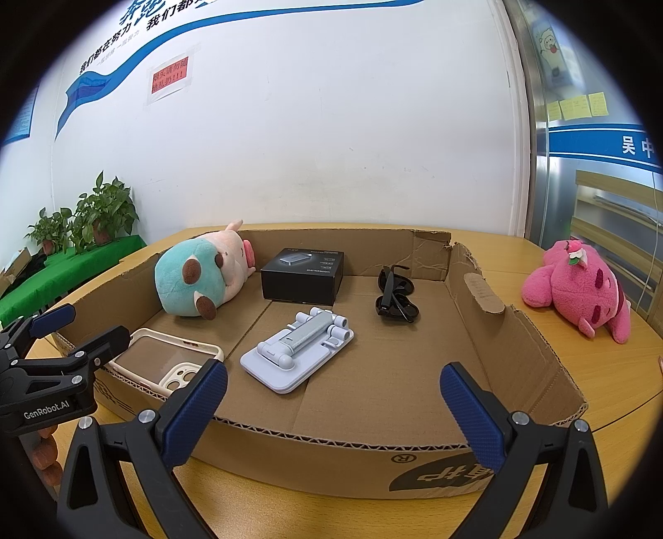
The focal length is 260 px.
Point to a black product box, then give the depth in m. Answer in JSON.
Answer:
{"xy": [304, 273], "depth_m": 0.303}

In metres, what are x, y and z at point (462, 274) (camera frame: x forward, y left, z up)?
(0.301, -0.167, 0.015)

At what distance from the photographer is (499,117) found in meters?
0.59

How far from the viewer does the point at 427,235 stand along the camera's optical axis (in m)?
0.35

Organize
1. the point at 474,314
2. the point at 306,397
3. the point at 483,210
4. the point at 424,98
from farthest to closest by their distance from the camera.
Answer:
the point at 483,210, the point at 424,98, the point at 474,314, the point at 306,397

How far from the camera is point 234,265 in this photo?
32.0 cm

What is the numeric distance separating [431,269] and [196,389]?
0.36 m

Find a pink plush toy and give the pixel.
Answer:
(580,290)

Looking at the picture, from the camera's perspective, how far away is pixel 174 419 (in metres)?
0.06

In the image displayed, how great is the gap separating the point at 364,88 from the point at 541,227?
2.553 ft

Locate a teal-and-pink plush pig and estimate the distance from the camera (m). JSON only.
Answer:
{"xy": [199, 277], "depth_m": 0.256}

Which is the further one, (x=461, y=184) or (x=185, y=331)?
(x=461, y=184)

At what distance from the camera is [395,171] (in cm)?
73.8

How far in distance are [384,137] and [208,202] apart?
2.203ft

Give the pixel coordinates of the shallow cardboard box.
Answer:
(476, 299)

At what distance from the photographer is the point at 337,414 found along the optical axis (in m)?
0.19

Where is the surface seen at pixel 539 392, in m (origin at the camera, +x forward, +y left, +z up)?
(0.116, -0.137, -0.070)

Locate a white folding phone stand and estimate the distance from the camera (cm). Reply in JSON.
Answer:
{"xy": [298, 353], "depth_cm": 22.7}

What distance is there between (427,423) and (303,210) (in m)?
0.77

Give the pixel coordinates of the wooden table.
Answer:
(613, 373)

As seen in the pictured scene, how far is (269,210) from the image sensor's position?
843 mm

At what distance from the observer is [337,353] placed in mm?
247

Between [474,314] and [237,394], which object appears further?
[474,314]
